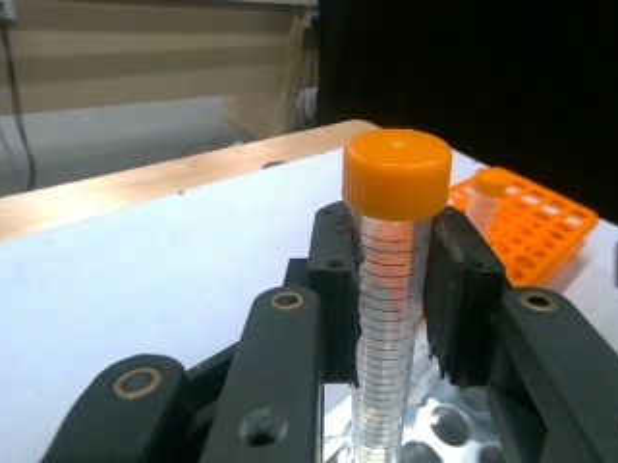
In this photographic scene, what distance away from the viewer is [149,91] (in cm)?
152.9

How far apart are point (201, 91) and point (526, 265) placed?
5.093 ft

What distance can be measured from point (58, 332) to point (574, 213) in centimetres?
45.1

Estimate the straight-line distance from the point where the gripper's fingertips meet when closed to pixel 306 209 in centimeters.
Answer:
32.5

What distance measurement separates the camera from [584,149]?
0.989 metres

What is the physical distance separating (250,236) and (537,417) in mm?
332

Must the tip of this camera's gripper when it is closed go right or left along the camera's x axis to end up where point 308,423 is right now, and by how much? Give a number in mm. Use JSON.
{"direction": "left", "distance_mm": 20}

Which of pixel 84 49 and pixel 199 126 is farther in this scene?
pixel 199 126

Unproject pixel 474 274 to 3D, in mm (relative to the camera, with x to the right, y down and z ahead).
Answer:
(31, 8, 75)

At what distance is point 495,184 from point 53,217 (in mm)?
384

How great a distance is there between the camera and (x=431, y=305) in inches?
3.61

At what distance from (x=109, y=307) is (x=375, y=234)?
265mm

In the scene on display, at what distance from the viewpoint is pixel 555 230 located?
36.2 centimetres

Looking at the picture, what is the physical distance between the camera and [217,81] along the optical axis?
165.9 cm

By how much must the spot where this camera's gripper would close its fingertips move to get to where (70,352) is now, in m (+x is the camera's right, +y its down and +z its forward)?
(-0.165, 0.067, 0.155)

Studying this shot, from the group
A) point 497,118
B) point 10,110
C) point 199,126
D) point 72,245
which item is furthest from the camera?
point 199,126

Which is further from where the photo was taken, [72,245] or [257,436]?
[72,245]

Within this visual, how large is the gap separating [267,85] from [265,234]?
1545 mm

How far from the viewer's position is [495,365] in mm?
75

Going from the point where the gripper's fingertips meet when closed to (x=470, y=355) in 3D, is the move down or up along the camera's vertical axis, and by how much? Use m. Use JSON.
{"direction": "down", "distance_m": 0.018}

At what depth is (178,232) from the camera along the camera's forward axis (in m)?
0.377

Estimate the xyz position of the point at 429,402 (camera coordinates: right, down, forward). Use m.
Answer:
(0.053, 0.075, 0.179)

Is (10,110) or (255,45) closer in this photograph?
(10,110)

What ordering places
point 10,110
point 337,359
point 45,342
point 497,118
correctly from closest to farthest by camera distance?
point 337,359, point 45,342, point 497,118, point 10,110

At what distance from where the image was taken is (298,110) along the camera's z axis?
6.144ft

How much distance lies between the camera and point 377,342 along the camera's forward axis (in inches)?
3.88

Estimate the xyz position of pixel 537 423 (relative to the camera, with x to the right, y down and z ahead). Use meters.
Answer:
(0.037, 0.031, 0.064)
